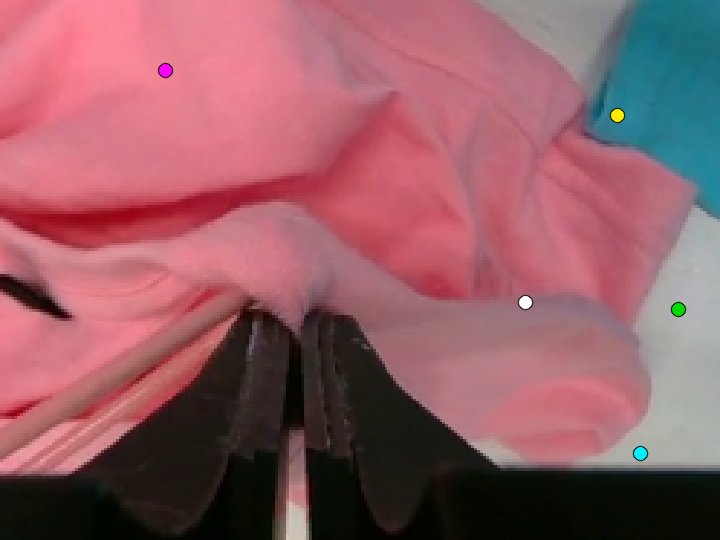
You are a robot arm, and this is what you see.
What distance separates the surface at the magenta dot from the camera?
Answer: Maybe 21.2 cm.
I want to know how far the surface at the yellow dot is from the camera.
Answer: Approximately 26.4 cm.
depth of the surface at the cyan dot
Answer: The surface at the cyan dot sits about 29.0 cm away.
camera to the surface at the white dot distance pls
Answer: Close to 25.3 cm.
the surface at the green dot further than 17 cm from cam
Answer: yep
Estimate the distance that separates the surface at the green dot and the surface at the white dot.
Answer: ~6.0 cm
